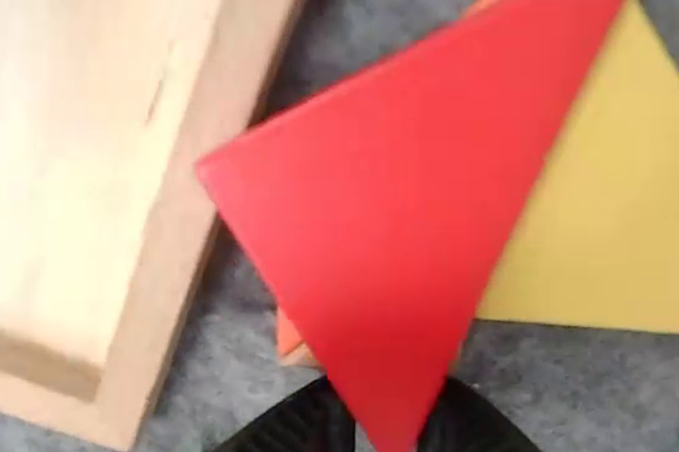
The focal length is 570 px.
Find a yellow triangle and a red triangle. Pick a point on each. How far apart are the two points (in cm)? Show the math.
Yellow triangle: pixel (642, 234), depth: about 10.0 cm
Red triangle: pixel (372, 200), depth: about 8.9 cm
Gap in the image plane: about 4.7 cm
Depth gap = 10.0 - 8.9 = 1.1 cm
Distance = sqrt(gap in the image plane^2 + depth gap^2) = sqrt(4.7^2 + 1.1^2) = 4.8 cm
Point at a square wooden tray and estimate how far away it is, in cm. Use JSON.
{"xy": [110, 93], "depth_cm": 9.7}
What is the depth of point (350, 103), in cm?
8.3
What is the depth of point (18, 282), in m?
0.11
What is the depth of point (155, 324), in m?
0.11
